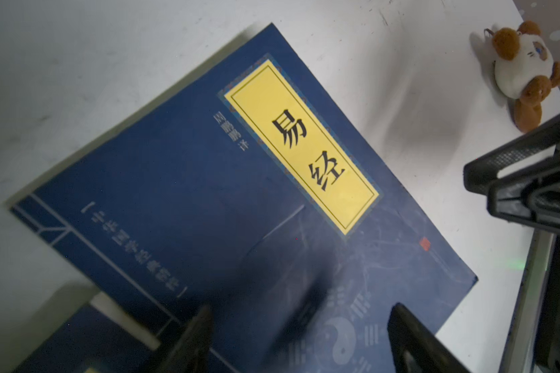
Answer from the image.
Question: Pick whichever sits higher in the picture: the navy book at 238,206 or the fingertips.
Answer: In the picture, the navy book at 238,206 appears higher than the fingertips.

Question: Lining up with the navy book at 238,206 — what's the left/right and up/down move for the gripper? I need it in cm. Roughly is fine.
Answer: Move 3 centimeters to the left and 3 centimeters up.

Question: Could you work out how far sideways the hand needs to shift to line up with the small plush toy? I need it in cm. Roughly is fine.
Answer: 23 centimeters to the right.

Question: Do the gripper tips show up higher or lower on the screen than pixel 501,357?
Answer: In the picture, the gripper tips appear higher than pixel 501,357.

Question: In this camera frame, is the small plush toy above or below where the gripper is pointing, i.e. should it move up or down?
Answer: I'd say up.

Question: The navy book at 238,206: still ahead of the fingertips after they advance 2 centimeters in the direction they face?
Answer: yes

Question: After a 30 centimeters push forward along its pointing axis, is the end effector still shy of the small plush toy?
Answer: no

